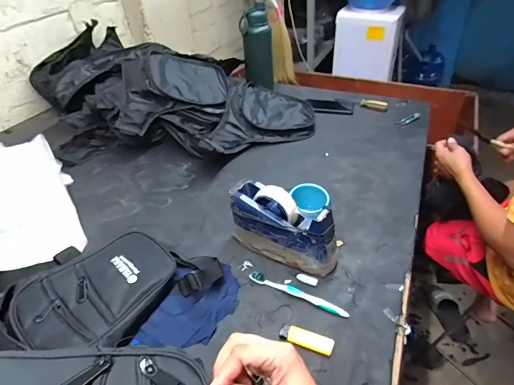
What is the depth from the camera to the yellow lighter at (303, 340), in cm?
51.6
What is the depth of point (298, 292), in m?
0.572
